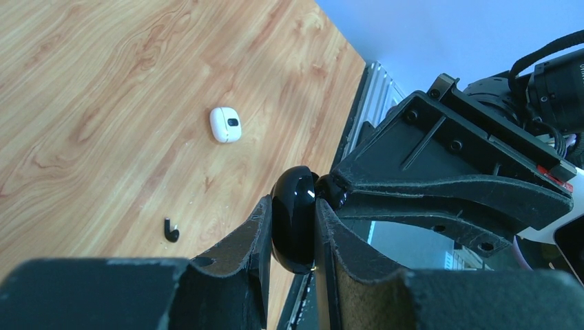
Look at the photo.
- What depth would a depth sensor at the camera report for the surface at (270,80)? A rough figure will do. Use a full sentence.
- From the viewpoint of this photo, the surface at (270,80) is 545 mm away.
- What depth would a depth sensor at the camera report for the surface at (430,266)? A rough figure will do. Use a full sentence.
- From the viewpoint of this photo, the surface at (430,266) is 780 mm away.
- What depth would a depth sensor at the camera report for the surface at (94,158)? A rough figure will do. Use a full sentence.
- From the viewpoint of this photo, the surface at (94,158) is 341 mm away.
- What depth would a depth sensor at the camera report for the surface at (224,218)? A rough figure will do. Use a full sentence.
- From the viewpoint of this photo, the surface at (224,218) is 432 mm away.
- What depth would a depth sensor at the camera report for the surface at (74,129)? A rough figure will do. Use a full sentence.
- From the viewpoint of this photo, the surface at (74,129) is 334 mm away.
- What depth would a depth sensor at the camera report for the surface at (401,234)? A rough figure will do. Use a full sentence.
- From the viewpoint of this photo, the surface at (401,234) is 721 mm away.
